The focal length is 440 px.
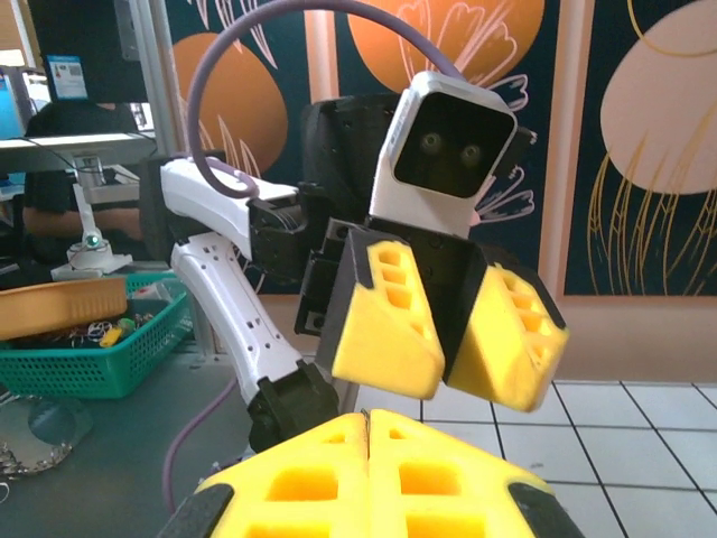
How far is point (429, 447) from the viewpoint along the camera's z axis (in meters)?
0.074

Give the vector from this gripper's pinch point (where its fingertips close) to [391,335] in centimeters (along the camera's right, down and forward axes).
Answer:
(0.8, -1.5, 4.2)

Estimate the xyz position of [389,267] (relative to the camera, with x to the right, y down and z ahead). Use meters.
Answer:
(0.011, -0.002, 0.160)

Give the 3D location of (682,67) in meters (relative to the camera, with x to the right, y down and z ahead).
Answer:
(0.435, -0.276, 0.588)

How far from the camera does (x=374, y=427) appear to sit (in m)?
0.081

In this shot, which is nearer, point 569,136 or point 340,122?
point 340,122

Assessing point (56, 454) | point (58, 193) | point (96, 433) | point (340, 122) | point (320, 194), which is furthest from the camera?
point (58, 193)

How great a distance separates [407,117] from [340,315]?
8.6cm

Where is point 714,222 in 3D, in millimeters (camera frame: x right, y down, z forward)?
(527, -76, 648)

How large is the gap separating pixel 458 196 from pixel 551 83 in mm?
526

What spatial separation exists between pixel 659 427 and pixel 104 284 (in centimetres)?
85.5

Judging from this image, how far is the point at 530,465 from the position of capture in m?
0.523

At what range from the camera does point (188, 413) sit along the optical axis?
2.145ft

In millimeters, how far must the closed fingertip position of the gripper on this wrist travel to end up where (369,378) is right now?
47

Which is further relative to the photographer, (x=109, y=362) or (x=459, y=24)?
(x=109, y=362)

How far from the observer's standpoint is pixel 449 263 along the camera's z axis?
0.671ft

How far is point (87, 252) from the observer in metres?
1.179

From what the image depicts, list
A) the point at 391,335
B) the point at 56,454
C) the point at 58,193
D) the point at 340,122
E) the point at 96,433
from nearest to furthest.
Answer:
the point at 391,335
the point at 340,122
the point at 56,454
the point at 96,433
the point at 58,193

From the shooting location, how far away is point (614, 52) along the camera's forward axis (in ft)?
1.941

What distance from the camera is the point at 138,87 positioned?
0.818 m

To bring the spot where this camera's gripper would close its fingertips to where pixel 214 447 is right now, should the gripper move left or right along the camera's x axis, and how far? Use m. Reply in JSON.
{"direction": "left", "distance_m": 0.192}

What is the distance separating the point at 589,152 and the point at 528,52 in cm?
16.9

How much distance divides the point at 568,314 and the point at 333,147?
1.989 ft

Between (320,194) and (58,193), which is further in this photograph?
(58,193)

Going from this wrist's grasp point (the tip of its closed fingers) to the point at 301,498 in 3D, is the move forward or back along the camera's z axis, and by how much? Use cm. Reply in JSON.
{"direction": "back", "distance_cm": 2.0}

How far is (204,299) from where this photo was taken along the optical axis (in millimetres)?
481

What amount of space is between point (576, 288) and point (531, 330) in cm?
61.2
